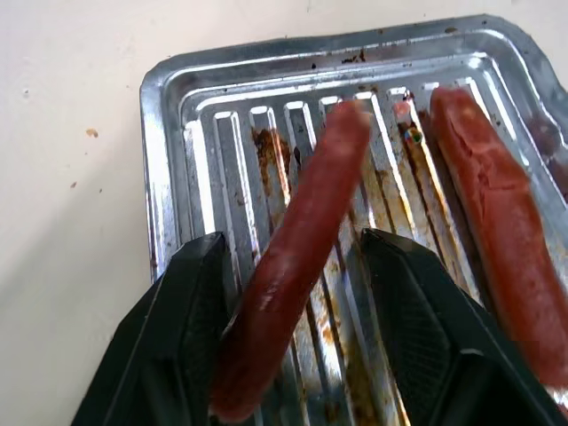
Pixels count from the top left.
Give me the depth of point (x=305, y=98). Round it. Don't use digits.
thirteen centimetres
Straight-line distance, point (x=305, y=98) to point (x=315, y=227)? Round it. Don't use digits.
six centimetres
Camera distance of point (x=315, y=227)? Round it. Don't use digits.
ten centimetres
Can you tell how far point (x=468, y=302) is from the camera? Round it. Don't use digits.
seven centimetres
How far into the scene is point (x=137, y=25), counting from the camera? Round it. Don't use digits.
fifteen centimetres
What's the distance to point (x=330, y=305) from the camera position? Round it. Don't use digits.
ten centimetres
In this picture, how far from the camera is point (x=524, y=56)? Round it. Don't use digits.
thirteen centimetres
